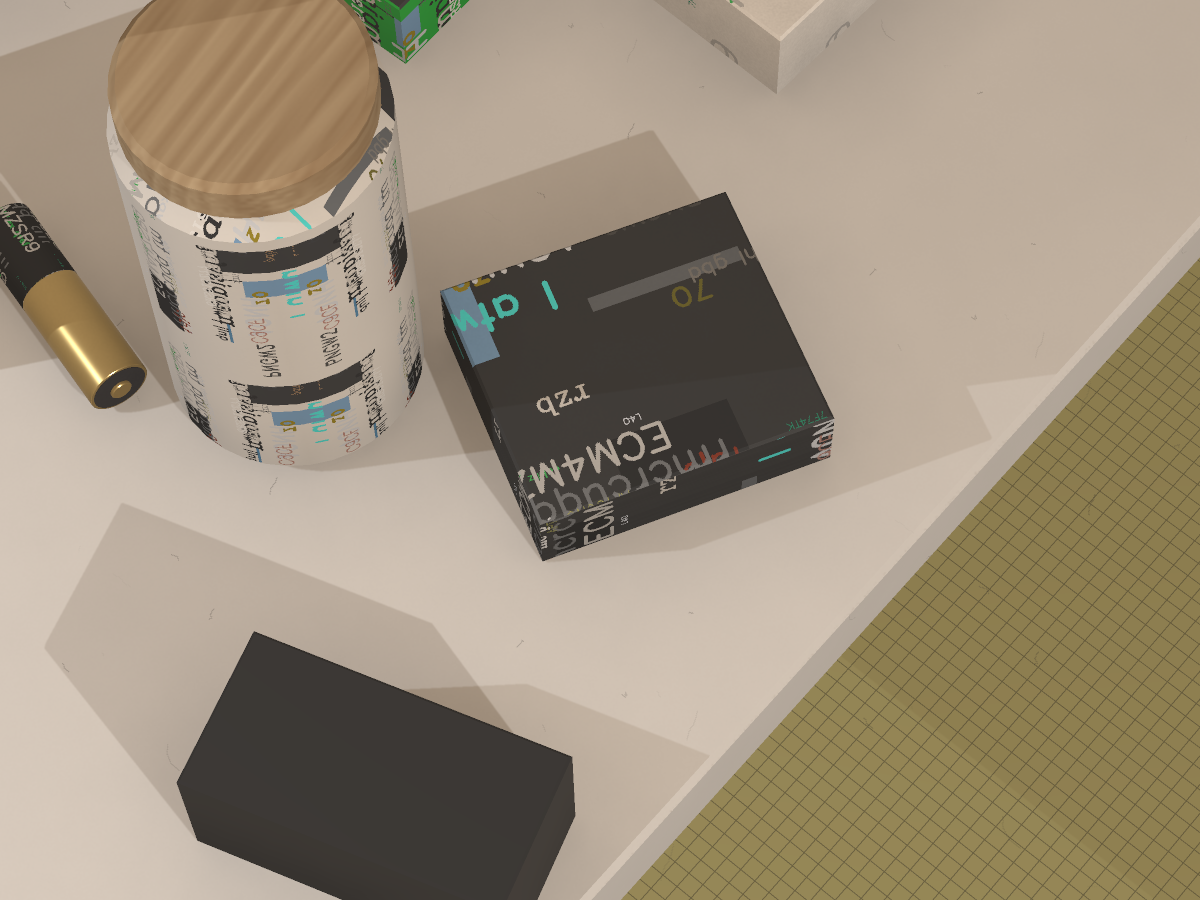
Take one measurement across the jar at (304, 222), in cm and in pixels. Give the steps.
Physical size ≈ 7.0 cm
Opposite edges: (135, 244), (407, 210)
Apparent size = √((407 - 135)² + (244 - 210)²) = 274 px
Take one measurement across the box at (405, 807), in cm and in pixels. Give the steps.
Physical size ≈ 9.7 cm
Opposite edges: (204, 728), (552, 865)
Apparent size = √((552 - 204)² + (865 - 728)²) = 374 px
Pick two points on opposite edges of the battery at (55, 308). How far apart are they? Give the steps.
Physical size ≈ 1.8 cm
Opposite edges: (34, 324), (86, 287)
Apparent size = √((86 - 34)² + (324 - 287)²) = 64 px
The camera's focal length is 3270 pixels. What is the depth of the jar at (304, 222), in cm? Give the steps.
Distance = focal length × physical size / apparent size = 3270 × 7.0 / 274 = 83.5 cm
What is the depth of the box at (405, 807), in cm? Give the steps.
Distance = focal length × physical size / apparent size = 3270 × 9.7 / 374 = 84.8 cm
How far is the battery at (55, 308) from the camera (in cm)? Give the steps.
Distance = focal length × physical size / apparent size = 3270 × 1.8 / 64 = 92.0 cm
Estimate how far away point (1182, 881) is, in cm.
156.8
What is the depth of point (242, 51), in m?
0.801
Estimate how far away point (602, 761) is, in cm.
87.7
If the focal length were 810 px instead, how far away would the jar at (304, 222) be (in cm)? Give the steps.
Distance = focal length × physical size / apparent size = 810 × 7.0 / 274 = 20.7 cm
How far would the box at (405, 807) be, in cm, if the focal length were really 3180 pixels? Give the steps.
Distance = focal length × physical size / apparent size = 3180 × 9.7 / 374 = 82.5 cm
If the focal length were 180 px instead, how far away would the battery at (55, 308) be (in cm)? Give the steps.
Distance = focal length × physical size / apparent size = 180 × 1.8 / 64 = 5.1 cm
